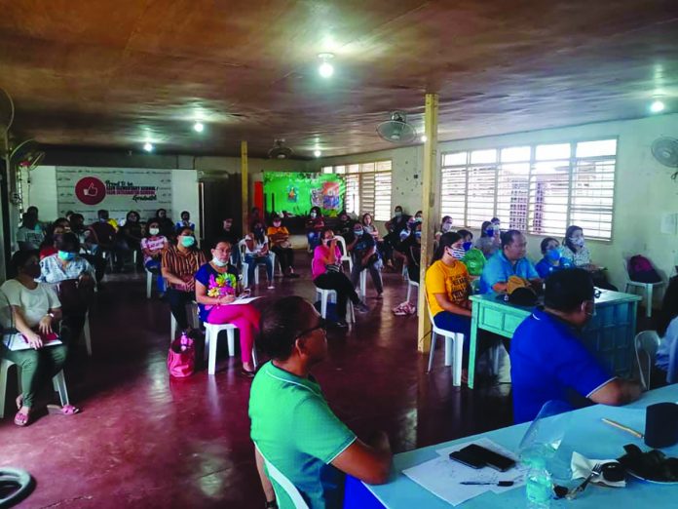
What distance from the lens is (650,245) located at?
23.4 ft

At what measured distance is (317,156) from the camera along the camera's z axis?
15203 millimetres

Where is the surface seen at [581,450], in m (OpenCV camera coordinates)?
(0.78, 0.63, 1.65)

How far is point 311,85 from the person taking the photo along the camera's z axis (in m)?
5.08

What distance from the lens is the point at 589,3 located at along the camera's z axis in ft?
9.23

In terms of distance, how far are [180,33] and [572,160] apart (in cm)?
680

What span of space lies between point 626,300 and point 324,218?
35.4ft

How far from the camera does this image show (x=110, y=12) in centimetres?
300

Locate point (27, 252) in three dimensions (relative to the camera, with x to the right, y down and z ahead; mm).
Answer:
(-2242, -18, 3662)

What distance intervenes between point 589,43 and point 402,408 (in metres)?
2.91

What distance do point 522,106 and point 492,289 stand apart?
3.09 meters

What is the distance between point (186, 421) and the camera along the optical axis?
11.5 feet

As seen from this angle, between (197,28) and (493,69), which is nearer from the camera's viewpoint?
(197,28)

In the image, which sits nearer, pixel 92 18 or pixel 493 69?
pixel 92 18

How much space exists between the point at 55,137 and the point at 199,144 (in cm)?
292

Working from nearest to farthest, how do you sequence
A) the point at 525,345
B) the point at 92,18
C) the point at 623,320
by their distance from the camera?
1. the point at 525,345
2. the point at 92,18
3. the point at 623,320

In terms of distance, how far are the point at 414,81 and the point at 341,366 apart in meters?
2.75

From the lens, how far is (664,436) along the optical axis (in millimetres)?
1660

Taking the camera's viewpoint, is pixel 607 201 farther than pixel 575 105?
Yes

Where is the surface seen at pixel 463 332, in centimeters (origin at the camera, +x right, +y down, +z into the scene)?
(102, 64, 419)

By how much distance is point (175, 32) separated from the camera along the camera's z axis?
11.0ft

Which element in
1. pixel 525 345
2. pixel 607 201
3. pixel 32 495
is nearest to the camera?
pixel 525 345

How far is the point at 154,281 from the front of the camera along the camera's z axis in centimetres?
839
